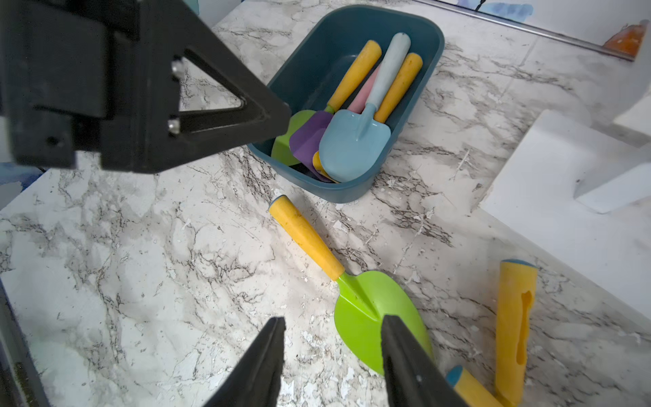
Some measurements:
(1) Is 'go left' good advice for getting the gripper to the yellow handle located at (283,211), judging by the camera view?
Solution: Yes.
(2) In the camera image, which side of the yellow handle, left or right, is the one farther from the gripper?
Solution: Left.
